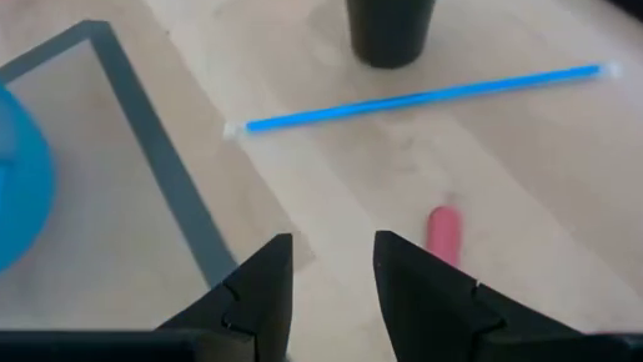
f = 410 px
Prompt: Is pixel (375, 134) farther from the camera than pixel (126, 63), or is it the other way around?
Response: Pixel (126, 63).

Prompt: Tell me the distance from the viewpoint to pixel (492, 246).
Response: Roughly 0.263 metres.

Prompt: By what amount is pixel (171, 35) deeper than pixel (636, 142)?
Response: Roughly 0.086 metres.

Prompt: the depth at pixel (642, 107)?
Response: Roughly 0.288 metres.

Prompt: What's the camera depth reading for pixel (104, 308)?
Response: Roughly 0.270 metres.

